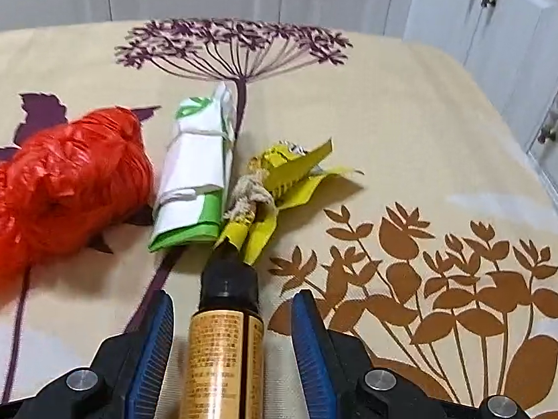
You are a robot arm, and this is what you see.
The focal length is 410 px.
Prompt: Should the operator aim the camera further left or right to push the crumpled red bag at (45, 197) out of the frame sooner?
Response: right

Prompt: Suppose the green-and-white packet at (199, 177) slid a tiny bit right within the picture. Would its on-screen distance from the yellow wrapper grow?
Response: no

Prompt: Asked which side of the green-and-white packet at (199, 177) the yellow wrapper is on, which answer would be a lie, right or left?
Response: left

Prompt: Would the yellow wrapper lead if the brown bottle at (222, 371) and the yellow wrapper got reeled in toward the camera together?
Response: no

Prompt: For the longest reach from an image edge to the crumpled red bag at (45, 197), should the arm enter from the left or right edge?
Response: right

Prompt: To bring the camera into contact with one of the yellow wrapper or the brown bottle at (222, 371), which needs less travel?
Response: the brown bottle

